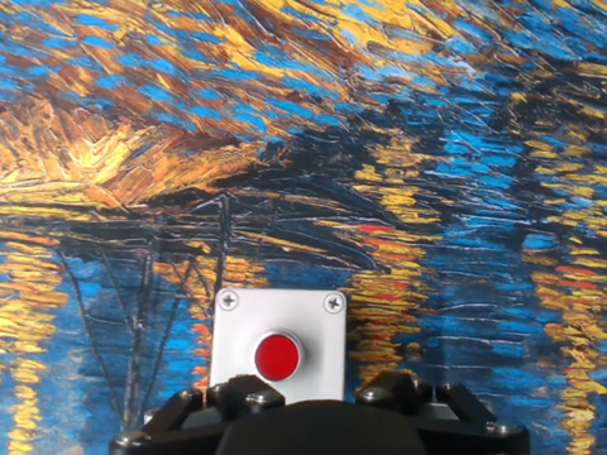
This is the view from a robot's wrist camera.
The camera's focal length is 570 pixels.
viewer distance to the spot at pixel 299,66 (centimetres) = 39.7
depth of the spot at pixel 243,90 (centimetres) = 39.6
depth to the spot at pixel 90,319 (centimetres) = 38.1
